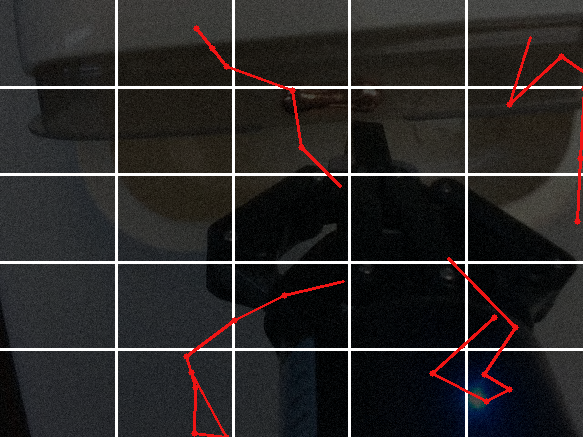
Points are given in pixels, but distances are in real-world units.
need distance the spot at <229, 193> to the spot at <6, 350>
The real-world distance between the spot at <229, 193> and the spot at <6, 350> is approximately 303 mm.
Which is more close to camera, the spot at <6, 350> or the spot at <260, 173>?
Of the two, the spot at <6, 350> and the spot at <260, 173>, the one nearest the camera is the spot at <260, 173>.
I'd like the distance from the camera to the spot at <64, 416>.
In camera coordinates, the spot at <64, 416> has a depth of 598 mm.
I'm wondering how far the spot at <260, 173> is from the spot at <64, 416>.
In the real scene, the spot at <64, 416> and the spot at <260, 173> are separated by 344 mm, point to point.
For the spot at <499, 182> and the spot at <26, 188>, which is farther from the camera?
Out of the spot at <499, 182> and the spot at <26, 188>, the one further from the camera is the spot at <26, 188>.
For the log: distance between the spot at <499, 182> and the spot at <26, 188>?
Going straight from the spot at <499, 182> to the spot at <26, 188> covers 431 mm.
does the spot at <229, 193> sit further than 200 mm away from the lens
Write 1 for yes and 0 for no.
1
